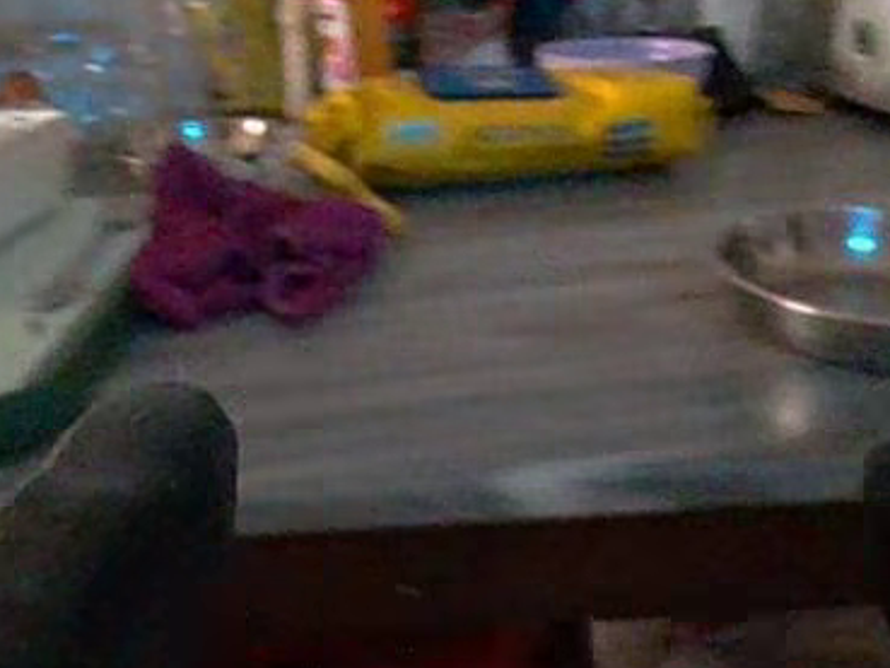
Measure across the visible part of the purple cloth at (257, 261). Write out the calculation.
Physical span: about 10.3 cm
Endpoints: (154, 227), (348, 292)
Span in the image = sqrt((348 - 154)^2 + (292 - 227)^2) = 205 px
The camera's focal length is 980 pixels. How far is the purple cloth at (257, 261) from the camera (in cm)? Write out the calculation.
Depth = focal length * physical span / span in the image = 980 * 10.3 / 205 = 49.2 cm
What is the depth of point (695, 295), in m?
0.45
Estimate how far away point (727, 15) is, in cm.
85.5
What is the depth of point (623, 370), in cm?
39.1
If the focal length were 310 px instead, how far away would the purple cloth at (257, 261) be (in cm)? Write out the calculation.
Depth = focal length * physical span / span in the image = 310 * 10.3 / 205 = 15.6 cm
